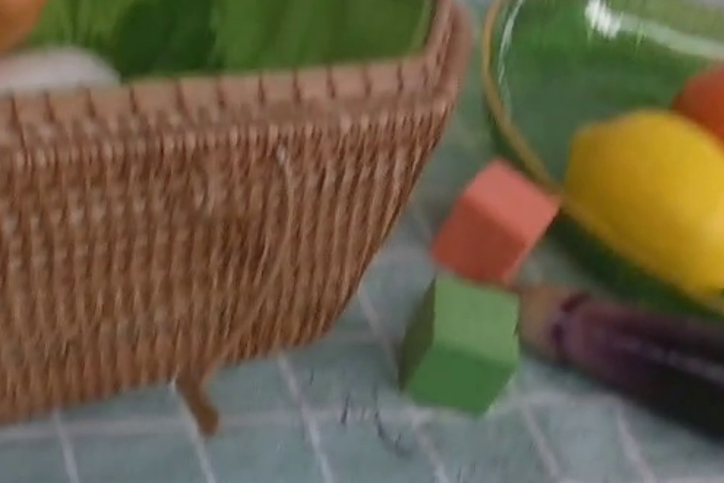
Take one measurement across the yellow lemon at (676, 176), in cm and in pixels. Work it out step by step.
Actual size ≈ 6.2 cm
Endpoints: (619, 251), (709, 135)
Apparent size = √((709 - 619)² + (251 - 135)²) = 147 px
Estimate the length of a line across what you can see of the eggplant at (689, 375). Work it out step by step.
Actual size ≈ 4.3 cm
Endpoints: (672, 421), (710, 321)
Apparent size = √((710 - 672)² + (421 - 321)²) = 107 px
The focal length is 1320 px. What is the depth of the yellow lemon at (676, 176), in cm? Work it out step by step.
Depth = focal length · actual size / apparent size = 1320 · 6.2 / 147 = 55.7 cm
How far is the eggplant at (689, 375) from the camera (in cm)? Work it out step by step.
Depth = focal length · actual size / apparent size = 1320 · 4.3 / 107 = 53.0 cm
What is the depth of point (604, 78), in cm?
69.5
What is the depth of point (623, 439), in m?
0.53
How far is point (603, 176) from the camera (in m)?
0.57
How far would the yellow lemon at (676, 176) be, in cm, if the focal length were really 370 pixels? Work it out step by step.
Depth = focal length · actual size / apparent size = 370 · 6.2 / 147 = 15.6 cm
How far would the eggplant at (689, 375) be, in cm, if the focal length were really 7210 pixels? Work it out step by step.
Depth = focal length · actual size / apparent size = 7210 · 4.3 / 107 = 289.7 cm
